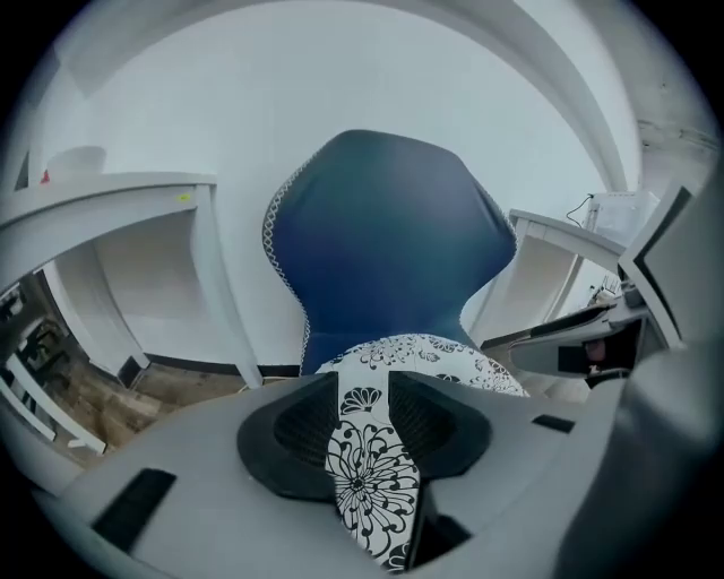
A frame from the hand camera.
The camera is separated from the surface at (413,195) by 25.4cm.
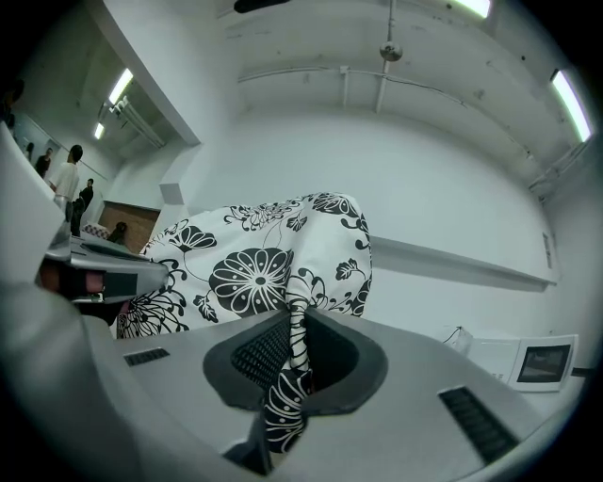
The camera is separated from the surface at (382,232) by 96.4cm.
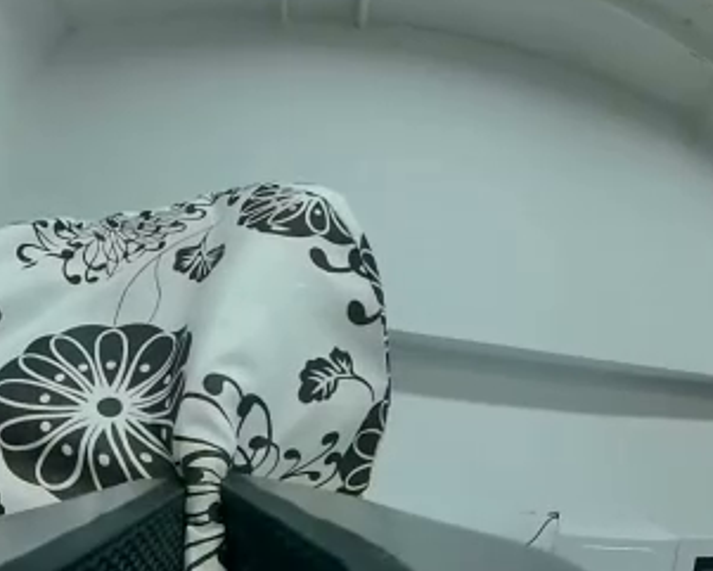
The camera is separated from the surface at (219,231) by 14.4cm.
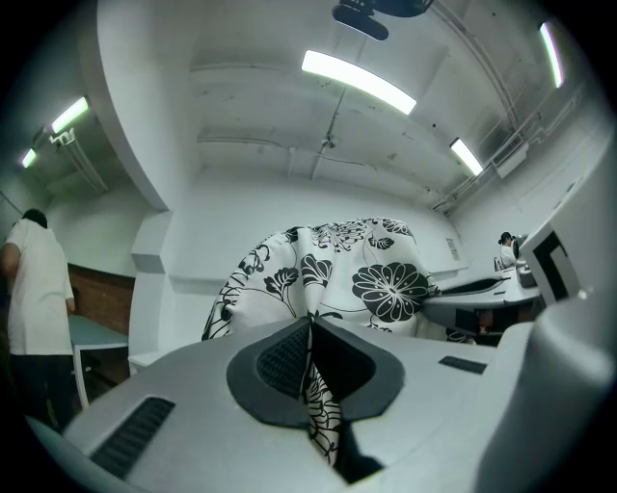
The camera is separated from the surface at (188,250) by 128.7cm.
